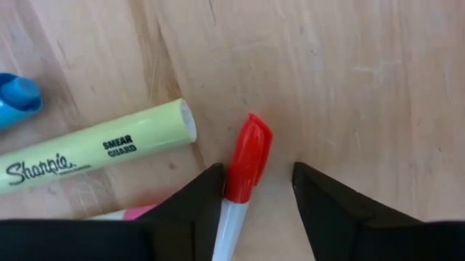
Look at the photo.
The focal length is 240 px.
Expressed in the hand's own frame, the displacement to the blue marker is 79 mm left, 40 mm up and 23 mm back.
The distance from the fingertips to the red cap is 33 mm.
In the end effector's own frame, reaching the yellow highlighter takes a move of 56 mm left, 21 mm up and 26 mm back.
